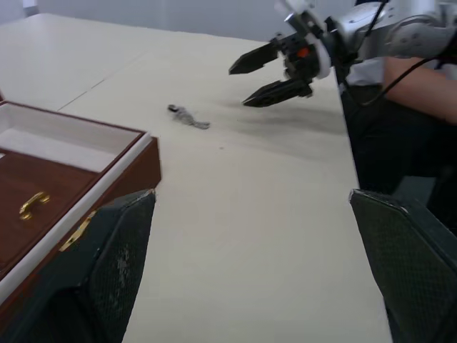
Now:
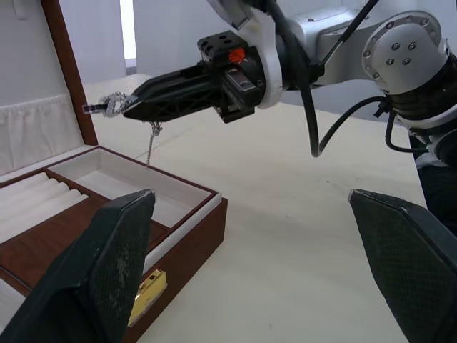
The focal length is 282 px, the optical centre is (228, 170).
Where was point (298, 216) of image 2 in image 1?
[231, 145]
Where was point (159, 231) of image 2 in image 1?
[88, 177]
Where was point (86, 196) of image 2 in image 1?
[3, 155]
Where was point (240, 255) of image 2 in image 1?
[180, 189]
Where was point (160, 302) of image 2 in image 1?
hidden
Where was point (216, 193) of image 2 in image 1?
[144, 133]
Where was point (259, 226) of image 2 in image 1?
[195, 160]
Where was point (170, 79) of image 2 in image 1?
moved
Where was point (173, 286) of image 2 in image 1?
hidden
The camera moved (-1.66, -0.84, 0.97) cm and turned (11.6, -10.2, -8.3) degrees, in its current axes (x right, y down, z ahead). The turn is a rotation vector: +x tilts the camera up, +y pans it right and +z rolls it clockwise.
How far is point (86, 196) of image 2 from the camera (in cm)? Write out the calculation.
Match in image 1: (3, 155)
Lens distortion: small
With the camera's turn undone = (3, 155) rotated by (-11.6, 10.2, 8.3) degrees = (76, 185)
Parallax in y = 185 − 196 = -11 px
Pixels from centre = 185 − 170 = 15 px
Depth = (focal length × move down − pixels from centre × move ahead) / parallax = (282 × (-0.84) − 15 × 0.97) / (-11) = (-236.88 − 14.55) / (-11) = -251.43 / (-11) = 22.9 cm
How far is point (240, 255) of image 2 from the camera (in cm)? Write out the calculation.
Match in image 1: (180, 189)
Lens distortion: small
With the camera's turn undone = (180, 189) rotated by (-11.6, 10.2, 8.3) degrees = (223, 243)
Parallax in x = 223 − 240 = -17 px
Pixels from centre = 223 − 228 = -5 px
Depth = (focal length × move right − pixels from centre × move ahead) / parallax = (282 × (-1.66) − (-5) × 0.97) / (-17) = (-468.12 − (-4.85)) / (-17) = -463.27 / (-17) = 27.3 cm
